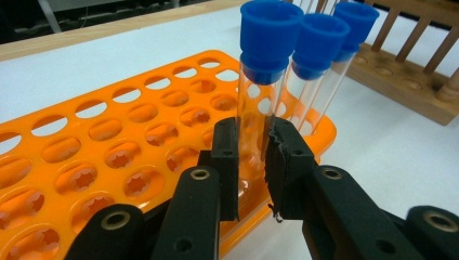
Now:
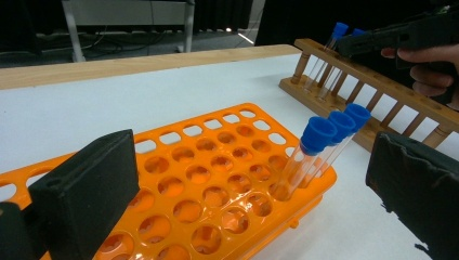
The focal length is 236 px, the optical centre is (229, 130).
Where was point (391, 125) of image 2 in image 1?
[410, 57]
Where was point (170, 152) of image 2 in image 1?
[87, 128]
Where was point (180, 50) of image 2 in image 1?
hidden
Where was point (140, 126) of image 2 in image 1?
hidden
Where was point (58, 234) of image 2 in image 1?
on the gripper
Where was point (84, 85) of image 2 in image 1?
[18, 63]
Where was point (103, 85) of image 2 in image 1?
[42, 60]
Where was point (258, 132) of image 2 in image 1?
[221, 85]
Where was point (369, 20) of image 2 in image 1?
out of view
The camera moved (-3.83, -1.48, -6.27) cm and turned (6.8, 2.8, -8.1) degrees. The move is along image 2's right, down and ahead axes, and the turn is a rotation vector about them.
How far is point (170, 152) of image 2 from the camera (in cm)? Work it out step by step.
In image 1: (87, 128)
Lens distortion: small
With the camera's turn undone = (87, 128) rotated by (-6.8, -2.8, 8.1) degrees = (70, 135)
Parallax in x = 70 - 170 = -100 px
Pixels from centre = 70 - 229 = -159 px
Depth = (focal length * move right - pixels from centre * move ahead) / parallax = (236 * (-3.83) - (-159) * (-6.27)) / (-100) = (-903.88 - 996.93) / (-100) = -1900.81 / (-100) = 19.0 cm
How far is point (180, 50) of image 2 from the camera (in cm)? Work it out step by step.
In image 1: hidden, so can't triangulate
Depth ≈ 188.9 cm
